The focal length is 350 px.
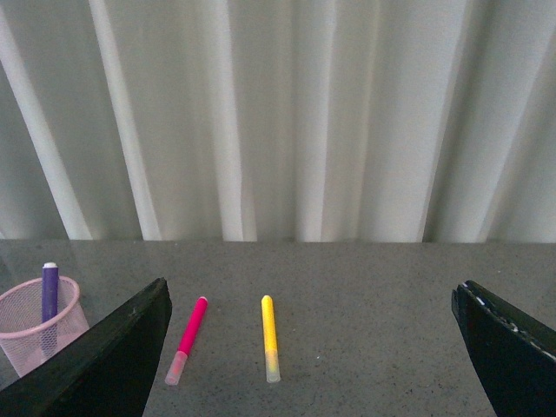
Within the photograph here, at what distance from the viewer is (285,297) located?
20.16 inches

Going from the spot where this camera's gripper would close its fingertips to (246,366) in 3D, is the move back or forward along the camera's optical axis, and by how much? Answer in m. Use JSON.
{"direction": "forward", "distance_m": 0.308}

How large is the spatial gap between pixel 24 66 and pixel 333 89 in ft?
1.46

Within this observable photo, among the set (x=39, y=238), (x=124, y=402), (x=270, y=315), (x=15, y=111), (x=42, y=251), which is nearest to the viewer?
(x=124, y=402)

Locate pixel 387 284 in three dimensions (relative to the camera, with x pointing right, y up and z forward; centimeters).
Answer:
(17.0, -11.1, 53.6)

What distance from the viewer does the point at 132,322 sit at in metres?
0.08

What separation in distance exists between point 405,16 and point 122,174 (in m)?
0.54

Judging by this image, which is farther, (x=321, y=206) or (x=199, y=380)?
(x=321, y=206)

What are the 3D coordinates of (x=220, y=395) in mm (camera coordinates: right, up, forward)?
(-63, -199, 374)

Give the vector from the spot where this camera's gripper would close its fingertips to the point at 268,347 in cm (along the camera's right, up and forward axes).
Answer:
(-1.9, -14.2, 32.0)

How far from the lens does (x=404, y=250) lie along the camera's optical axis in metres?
0.62

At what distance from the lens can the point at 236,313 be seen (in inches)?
19.11

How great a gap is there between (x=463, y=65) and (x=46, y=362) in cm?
59.2

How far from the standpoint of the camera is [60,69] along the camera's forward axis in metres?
0.52

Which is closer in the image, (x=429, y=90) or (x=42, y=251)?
(x=429, y=90)

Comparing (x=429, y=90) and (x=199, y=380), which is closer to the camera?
(x=199, y=380)

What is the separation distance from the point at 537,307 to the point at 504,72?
0.34 meters

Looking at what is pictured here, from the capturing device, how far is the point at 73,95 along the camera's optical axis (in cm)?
54.7

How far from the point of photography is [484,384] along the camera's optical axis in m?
0.09

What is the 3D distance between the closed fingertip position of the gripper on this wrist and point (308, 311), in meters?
0.40

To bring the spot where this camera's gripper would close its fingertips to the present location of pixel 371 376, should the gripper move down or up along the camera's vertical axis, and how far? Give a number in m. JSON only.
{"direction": "down", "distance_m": 0.165}

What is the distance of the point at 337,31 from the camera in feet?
1.54

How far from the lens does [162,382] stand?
0.39 meters

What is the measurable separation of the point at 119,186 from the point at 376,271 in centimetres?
49.4

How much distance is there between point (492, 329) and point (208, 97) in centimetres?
52.5

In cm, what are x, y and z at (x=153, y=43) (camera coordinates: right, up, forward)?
(-18.1, 24.4, 49.6)

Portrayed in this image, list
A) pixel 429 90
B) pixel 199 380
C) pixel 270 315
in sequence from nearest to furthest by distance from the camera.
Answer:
pixel 199 380 < pixel 270 315 < pixel 429 90
